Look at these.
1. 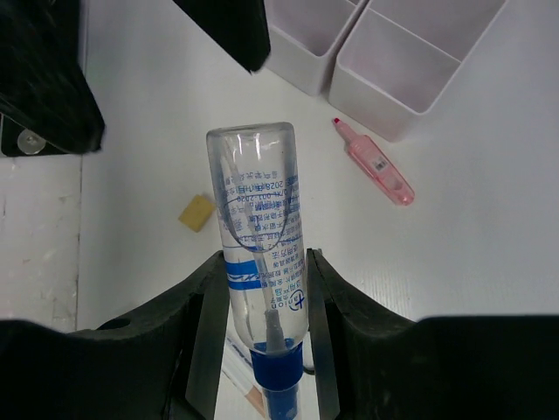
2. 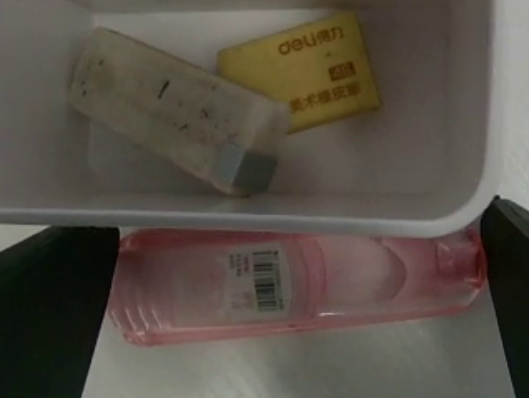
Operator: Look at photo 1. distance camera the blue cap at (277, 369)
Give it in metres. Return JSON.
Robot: {"result_m": 0.137}
